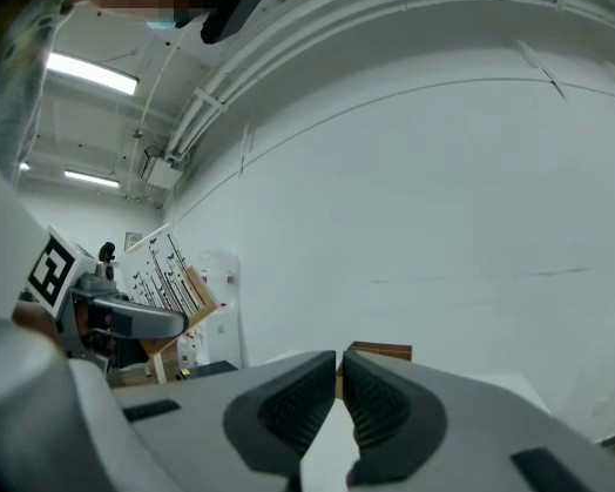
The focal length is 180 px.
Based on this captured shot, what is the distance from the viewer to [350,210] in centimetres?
88.1

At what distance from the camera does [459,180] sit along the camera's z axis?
0.575 metres

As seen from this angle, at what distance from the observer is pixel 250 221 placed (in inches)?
55.57

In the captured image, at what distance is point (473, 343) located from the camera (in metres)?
0.445

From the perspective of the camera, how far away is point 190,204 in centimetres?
259.8

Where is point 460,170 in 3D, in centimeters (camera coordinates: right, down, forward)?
(64.2, -34.8, 57.4)

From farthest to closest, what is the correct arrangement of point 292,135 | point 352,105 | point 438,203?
point 292,135 → point 352,105 → point 438,203

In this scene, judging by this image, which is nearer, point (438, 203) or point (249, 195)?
point (438, 203)

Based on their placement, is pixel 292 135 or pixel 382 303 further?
pixel 292 135

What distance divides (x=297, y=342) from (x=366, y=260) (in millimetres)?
639

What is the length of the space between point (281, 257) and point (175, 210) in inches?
134.84

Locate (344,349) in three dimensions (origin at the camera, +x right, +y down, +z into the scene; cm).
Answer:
(17.4, 51.6, 78.2)

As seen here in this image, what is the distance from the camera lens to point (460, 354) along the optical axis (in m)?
0.467

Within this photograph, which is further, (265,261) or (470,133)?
(265,261)

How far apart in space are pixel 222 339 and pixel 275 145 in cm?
159.2

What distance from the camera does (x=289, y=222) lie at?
1.135 metres

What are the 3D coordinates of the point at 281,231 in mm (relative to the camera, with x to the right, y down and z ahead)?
(-173, -92, 1168)

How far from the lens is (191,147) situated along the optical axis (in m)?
2.750

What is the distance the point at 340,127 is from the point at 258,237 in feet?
3.045

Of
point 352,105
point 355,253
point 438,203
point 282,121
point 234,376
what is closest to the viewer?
point 234,376

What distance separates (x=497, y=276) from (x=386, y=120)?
946 mm

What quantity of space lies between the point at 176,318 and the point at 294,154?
1287 mm

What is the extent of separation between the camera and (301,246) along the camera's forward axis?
1.046 m
